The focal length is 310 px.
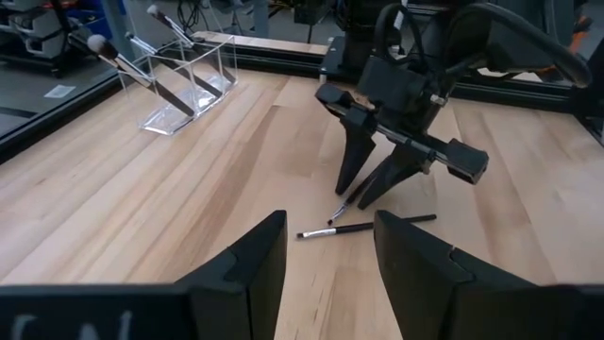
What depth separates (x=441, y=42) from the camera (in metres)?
0.259

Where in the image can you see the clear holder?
(184, 79)

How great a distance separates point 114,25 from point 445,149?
291.4cm

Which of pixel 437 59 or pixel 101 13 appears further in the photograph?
pixel 101 13

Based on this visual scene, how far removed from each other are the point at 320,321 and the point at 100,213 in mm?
232

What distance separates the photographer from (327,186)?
0.339m

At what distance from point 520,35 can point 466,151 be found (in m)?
0.094

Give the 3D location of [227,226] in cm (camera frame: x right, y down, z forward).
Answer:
(-7.3, 5.1, 29.1)

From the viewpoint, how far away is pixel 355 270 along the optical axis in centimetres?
26.1

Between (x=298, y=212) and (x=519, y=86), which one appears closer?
(x=298, y=212)

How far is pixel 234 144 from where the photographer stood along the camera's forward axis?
1.288 ft

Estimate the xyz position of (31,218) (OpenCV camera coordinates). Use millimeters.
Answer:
(-259, 43, 286)

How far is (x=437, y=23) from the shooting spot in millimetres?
265

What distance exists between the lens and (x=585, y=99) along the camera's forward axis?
47.7cm

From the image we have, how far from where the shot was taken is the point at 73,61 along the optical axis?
255.3cm

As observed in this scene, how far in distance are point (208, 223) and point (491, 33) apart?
284 mm

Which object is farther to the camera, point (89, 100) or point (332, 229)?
point (89, 100)

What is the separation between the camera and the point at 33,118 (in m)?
0.382
